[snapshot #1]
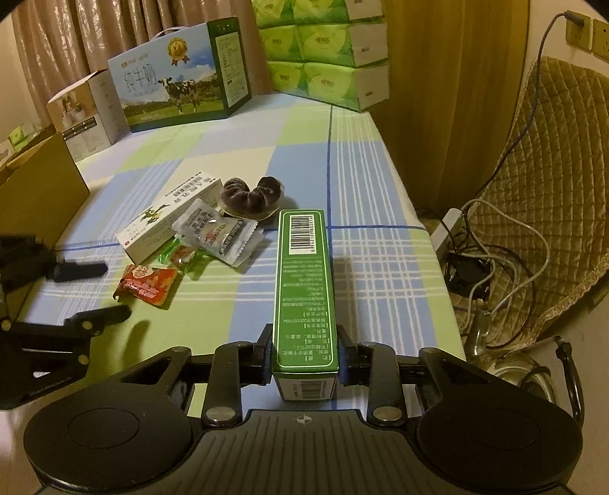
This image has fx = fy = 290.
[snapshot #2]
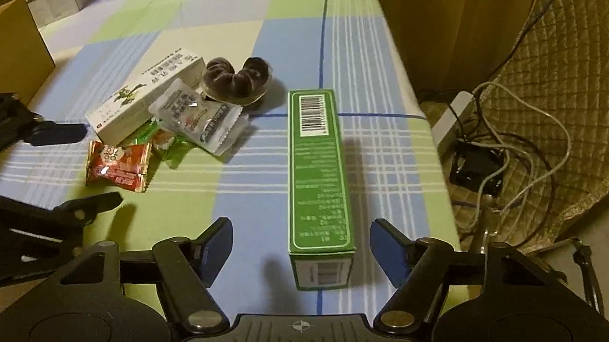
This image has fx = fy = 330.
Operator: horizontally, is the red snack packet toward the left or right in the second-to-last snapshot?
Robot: left
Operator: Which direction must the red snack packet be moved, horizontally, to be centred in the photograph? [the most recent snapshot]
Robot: right
